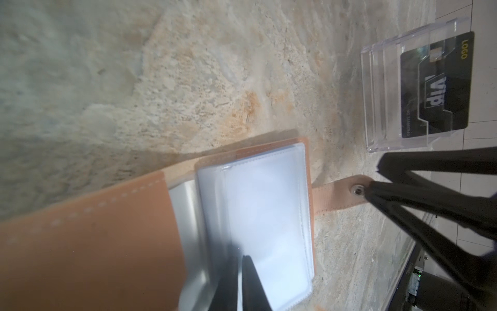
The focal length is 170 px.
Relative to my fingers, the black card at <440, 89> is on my right.
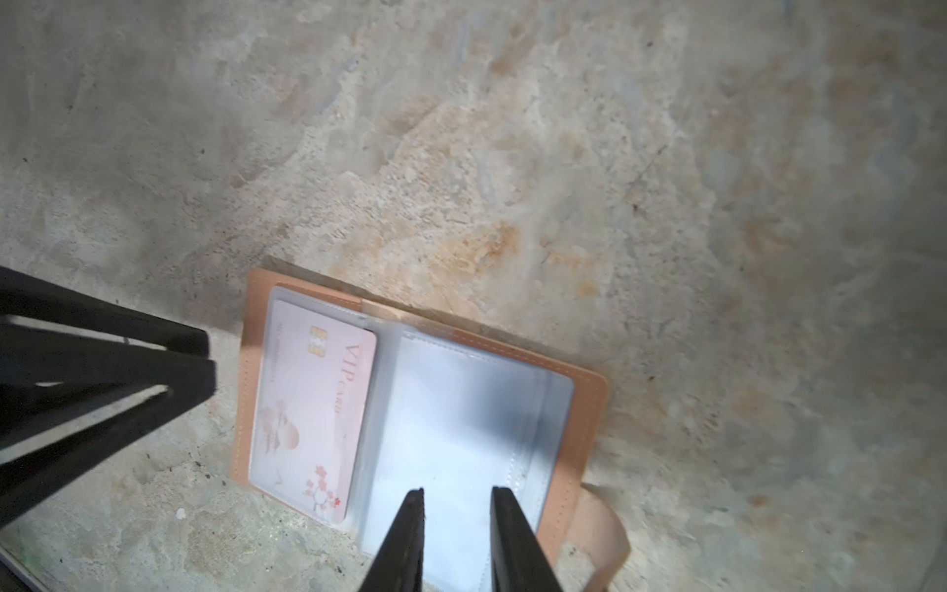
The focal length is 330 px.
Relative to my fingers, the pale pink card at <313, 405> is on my left.
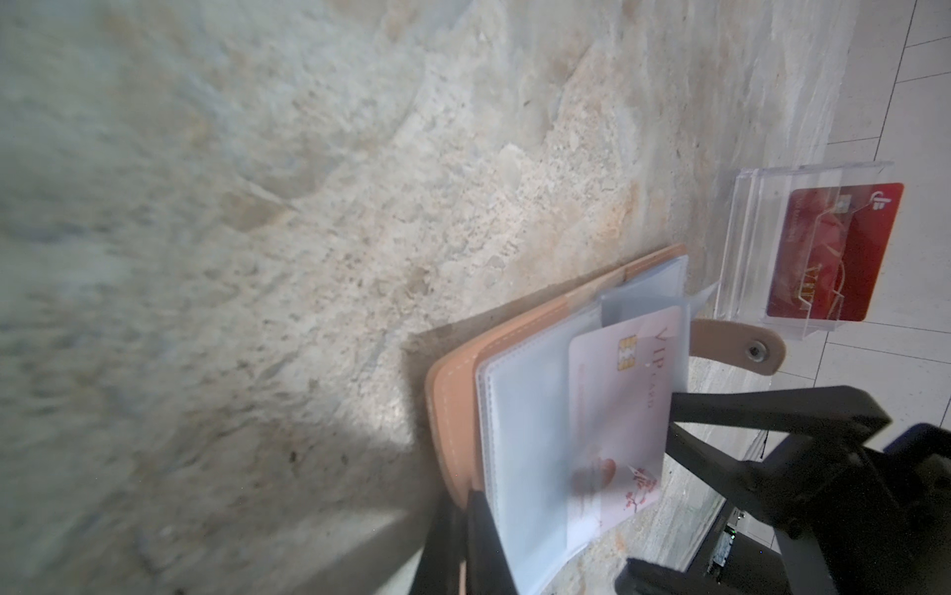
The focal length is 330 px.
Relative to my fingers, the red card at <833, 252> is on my right.
